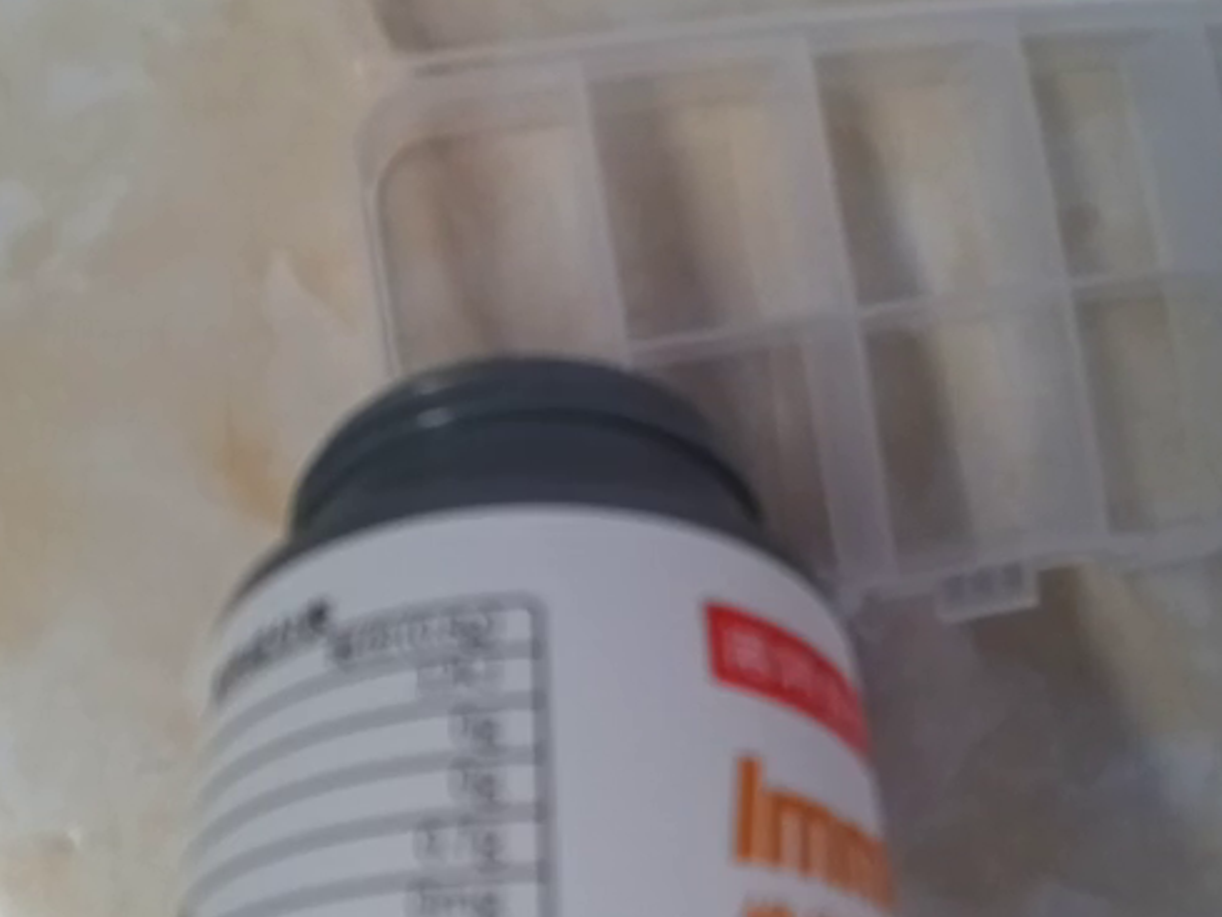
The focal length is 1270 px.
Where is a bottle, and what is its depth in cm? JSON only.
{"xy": [541, 820], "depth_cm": 7.8}
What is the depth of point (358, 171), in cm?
15.1
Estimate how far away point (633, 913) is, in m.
0.077
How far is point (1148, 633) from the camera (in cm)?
15.7
